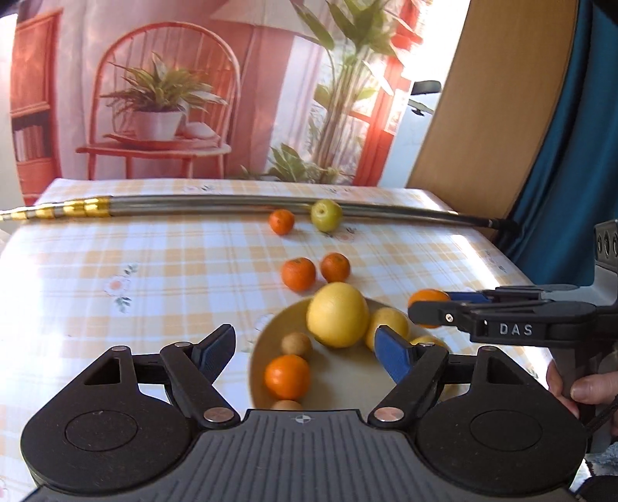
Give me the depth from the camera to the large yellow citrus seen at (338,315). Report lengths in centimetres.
24.0cm.
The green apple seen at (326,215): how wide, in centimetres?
4.9cm.
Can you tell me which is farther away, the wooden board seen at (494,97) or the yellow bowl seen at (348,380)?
The wooden board.
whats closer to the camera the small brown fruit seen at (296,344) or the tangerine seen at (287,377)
The tangerine.
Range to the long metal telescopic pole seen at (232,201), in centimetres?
40.1cm.
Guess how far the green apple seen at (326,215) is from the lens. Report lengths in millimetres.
411mm.
